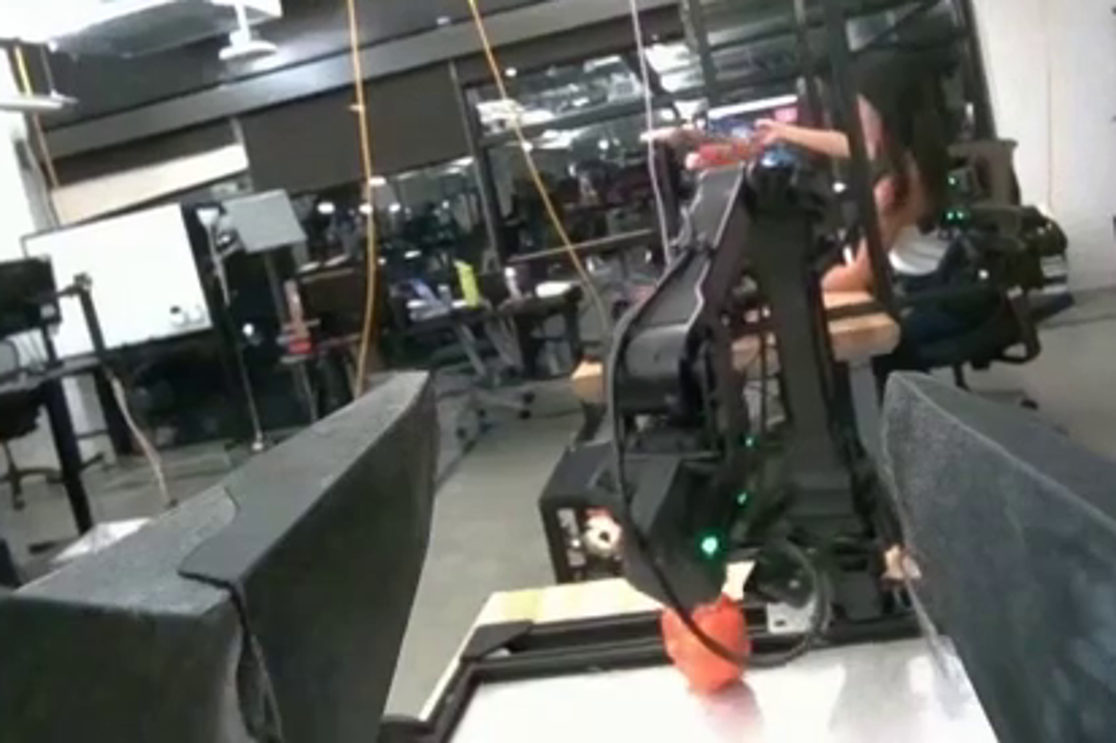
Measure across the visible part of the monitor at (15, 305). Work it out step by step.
Physical span ≈ 26.6 cm
Endpoints: (5, 264), (22, 330)
Apparent span = √((22 − 5)² + (330 − 264)²) = 68 px
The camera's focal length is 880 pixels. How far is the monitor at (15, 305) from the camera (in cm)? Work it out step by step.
Distance = focal length × physical span ÷ apparent span = 880 × 26.6 ÷ 68 = 344.2 cm
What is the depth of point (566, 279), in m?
4.492
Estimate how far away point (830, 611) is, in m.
0.771
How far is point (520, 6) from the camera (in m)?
4.794
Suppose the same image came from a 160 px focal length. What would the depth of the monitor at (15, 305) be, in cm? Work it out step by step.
Distance = focal length × physical span ÷ apparent span = 160 × 26.6 ÷ 68 = 62.6 cm
